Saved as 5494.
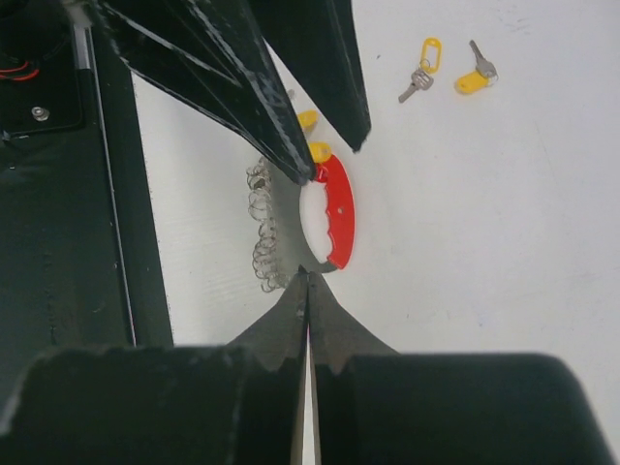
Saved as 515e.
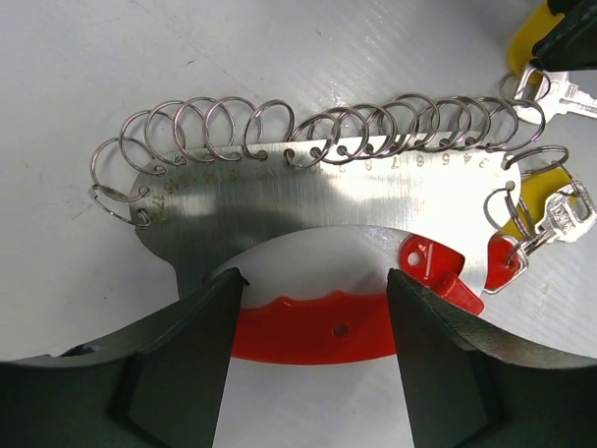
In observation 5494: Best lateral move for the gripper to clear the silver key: left.
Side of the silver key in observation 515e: right.
